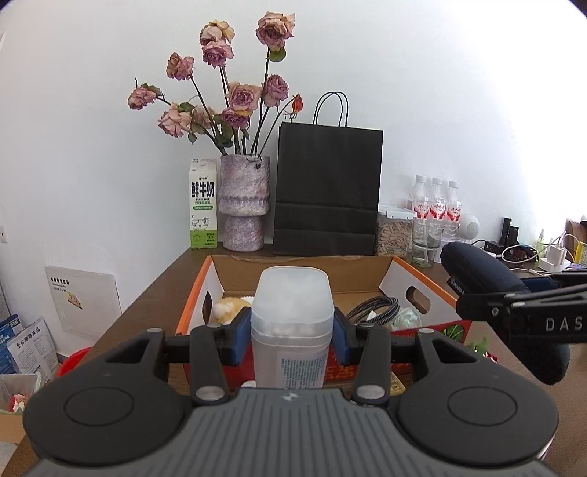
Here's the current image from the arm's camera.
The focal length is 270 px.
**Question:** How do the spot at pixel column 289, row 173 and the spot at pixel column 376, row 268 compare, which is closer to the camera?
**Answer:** That's the spot at pixel column 376, row 268.

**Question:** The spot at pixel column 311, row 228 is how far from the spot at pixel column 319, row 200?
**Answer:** About 7.2cm.

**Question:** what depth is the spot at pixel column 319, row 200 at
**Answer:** Its depth is about 66.5cm.

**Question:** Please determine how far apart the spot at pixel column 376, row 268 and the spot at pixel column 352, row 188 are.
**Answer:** About 24.6cm.

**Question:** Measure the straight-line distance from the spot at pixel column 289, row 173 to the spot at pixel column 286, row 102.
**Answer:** Just about 22.6cm.

